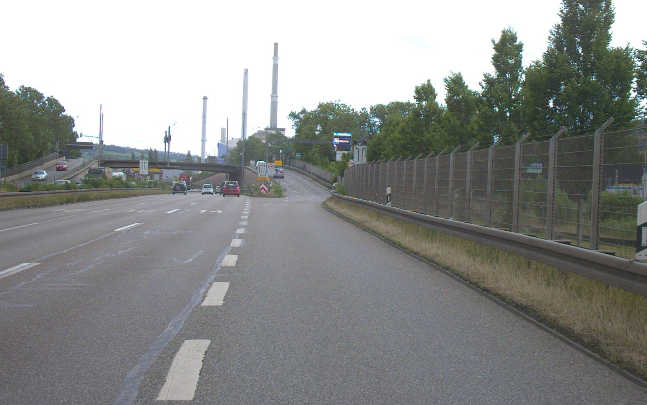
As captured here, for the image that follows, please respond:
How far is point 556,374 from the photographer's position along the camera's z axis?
9232mm

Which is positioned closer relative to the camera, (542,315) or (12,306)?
(542,315)

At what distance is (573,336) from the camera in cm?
1086

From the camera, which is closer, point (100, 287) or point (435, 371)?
point (435, 371)

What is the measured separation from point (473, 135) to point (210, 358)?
34.2m

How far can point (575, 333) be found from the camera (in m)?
10.8

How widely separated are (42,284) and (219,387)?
8.61 m

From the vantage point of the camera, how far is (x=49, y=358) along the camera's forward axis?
32.3ft

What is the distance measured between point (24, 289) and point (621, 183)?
807 cm

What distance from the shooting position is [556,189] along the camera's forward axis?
18.1 meters

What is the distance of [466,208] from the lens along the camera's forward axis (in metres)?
27.2

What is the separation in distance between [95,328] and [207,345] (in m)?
1.62

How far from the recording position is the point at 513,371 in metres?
9.34

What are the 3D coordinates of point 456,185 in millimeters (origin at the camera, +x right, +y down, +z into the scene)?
(3352, -320, 28657)

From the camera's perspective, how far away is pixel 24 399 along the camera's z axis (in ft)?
26.2

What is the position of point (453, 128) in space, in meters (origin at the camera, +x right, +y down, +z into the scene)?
(4.97, -2.63, 43.56)

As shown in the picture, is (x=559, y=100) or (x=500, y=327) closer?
(x=500, y=327)

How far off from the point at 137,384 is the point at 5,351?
200cm

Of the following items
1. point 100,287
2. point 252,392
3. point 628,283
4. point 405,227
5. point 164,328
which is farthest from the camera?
point 405,227

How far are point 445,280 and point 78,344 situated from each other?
26.1 feet

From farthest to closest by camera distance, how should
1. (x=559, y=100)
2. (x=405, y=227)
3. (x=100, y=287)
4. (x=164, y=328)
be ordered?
1. (x=405, y=227)
2. (x=559, y=100)
3. (x=100, y=287)
4. (x=164, y=328)

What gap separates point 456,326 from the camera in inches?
479

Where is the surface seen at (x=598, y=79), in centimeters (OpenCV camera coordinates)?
(647, -275, 2698)
